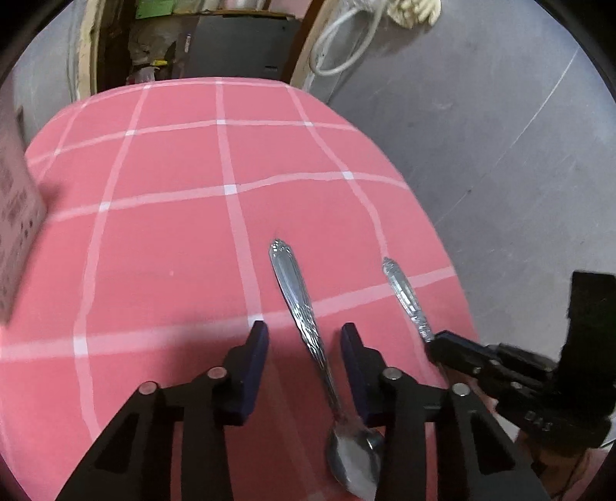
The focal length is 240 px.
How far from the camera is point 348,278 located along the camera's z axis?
0.150 m

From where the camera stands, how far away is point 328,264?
0.151 m

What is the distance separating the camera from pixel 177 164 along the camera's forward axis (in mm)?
160

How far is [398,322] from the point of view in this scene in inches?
5.75

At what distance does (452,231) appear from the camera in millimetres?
506

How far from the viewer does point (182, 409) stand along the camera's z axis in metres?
0.063

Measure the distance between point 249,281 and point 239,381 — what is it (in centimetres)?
6.4

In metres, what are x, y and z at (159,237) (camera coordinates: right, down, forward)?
(-0.089, -0.019, 0.126)

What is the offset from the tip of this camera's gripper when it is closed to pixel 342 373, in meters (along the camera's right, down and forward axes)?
(0.021, 0.022, -0.011)

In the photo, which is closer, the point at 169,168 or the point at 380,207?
the point at 169,168

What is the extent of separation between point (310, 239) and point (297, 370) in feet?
0.270

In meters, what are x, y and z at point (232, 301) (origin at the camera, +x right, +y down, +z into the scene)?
(-0.038, 0.018, 0.122)

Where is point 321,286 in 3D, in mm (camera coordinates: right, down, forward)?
(10, 11, 142)

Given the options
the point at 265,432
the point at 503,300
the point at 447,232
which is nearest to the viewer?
the point at 265,432

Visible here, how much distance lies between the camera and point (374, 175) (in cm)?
21.7

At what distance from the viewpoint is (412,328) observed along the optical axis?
5.78 inches

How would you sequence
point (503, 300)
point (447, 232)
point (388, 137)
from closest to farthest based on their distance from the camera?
point (503, 300), point (447, 232), point (388, 137)

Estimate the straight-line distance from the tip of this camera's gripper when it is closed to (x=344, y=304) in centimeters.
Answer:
3.0

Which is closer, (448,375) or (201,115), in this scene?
(448,375)

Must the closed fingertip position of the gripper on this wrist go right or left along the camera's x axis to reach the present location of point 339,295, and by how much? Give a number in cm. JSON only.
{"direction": "right", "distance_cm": 2.2}

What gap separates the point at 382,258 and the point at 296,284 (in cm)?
7.2

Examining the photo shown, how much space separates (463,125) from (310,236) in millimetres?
532

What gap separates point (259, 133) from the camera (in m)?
0.207

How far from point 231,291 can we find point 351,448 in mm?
106

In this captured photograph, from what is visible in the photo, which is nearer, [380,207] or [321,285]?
[321,285]

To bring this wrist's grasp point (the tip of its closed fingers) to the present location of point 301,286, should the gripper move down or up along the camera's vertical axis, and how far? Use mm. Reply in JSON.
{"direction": "up", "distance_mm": 25}

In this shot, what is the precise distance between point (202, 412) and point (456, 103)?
665mm
